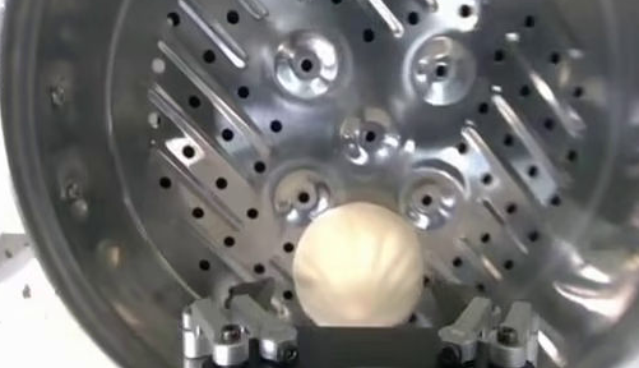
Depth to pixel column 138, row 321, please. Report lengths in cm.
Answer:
20.4
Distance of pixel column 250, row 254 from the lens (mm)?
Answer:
257
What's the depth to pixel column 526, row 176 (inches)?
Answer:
9.4
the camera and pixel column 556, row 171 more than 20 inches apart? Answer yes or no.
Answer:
No.
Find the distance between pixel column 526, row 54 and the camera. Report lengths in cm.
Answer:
22.3
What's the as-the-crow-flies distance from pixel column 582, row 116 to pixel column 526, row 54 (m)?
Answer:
0.048
